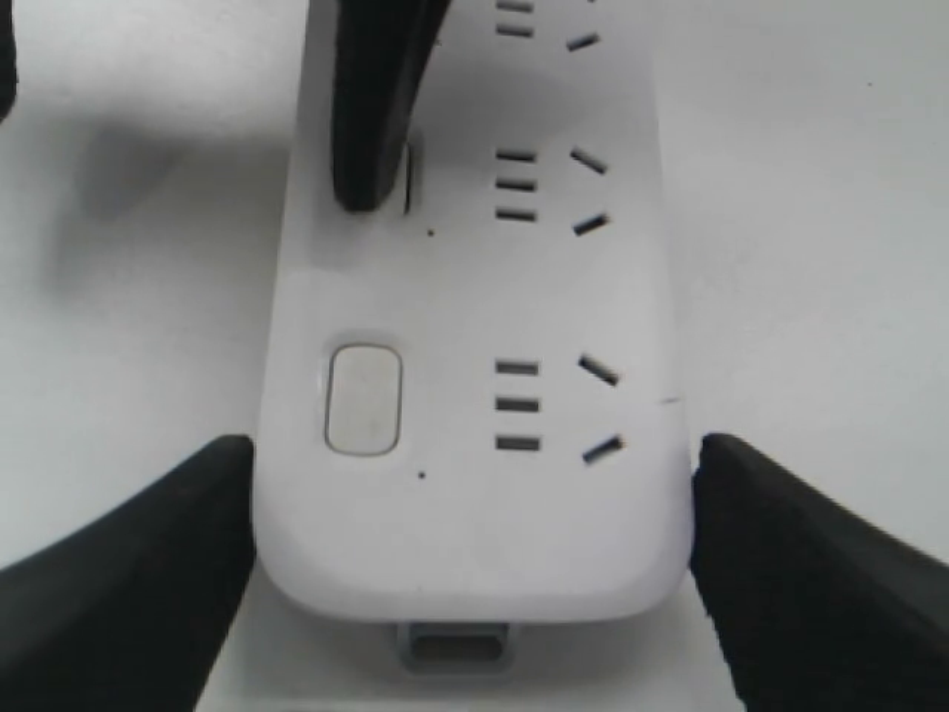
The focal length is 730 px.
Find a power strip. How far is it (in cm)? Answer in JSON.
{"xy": [472, 460], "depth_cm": 11.5}
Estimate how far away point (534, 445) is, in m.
0.118
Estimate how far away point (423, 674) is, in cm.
12.7
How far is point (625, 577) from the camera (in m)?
0.112
